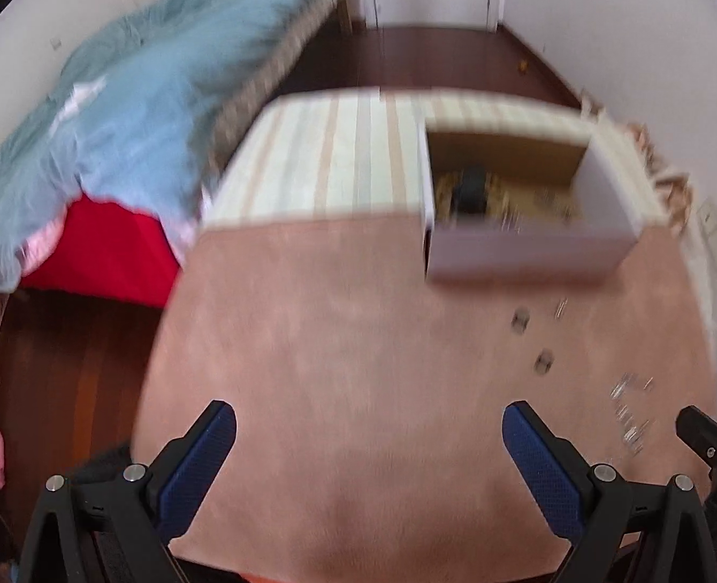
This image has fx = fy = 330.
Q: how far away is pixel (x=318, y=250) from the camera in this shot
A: Approximately 29.4cm.
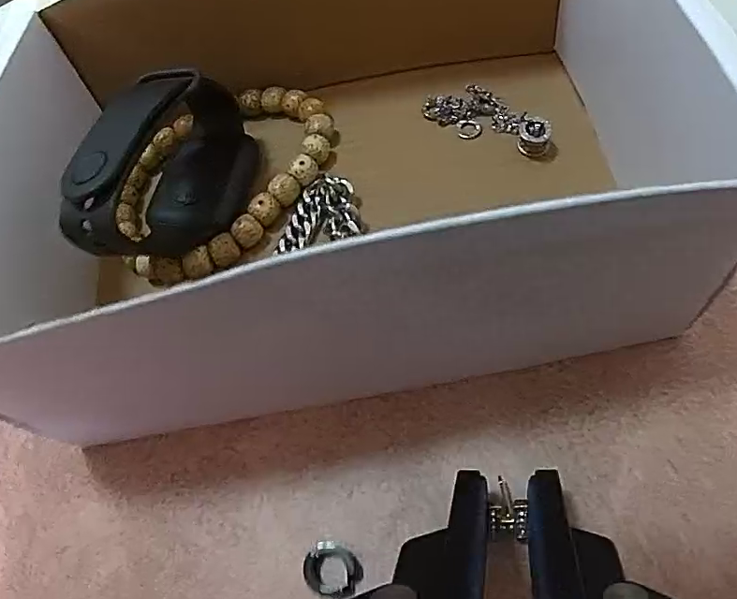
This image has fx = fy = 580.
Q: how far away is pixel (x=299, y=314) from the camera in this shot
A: Approximately 9.7cm.
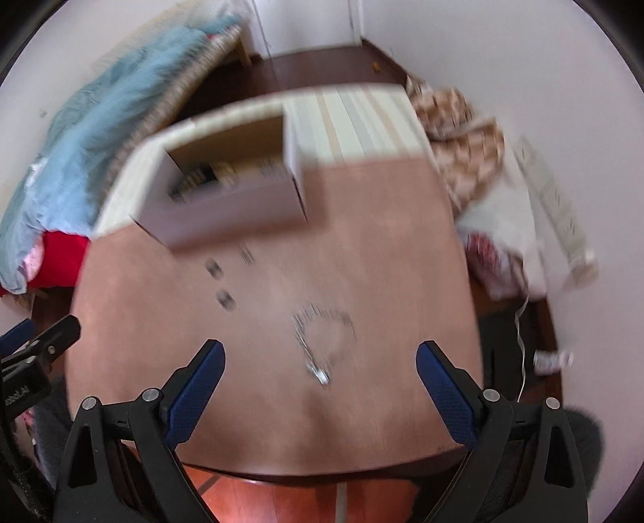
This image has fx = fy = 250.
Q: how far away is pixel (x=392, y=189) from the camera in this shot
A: Approximately 25.7cm.
